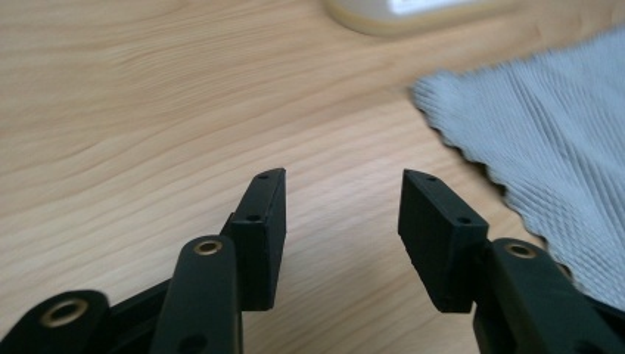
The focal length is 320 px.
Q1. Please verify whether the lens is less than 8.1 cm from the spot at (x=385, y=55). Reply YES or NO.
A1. NO.

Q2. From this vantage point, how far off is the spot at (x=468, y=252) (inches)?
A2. 2.8 in.

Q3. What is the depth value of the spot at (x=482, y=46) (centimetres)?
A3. 21.0 cm.

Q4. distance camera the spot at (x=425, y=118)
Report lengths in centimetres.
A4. 16.7 cm.

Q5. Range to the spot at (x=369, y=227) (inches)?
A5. 5.1 in.

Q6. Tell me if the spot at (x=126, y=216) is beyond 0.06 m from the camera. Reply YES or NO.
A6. YES.

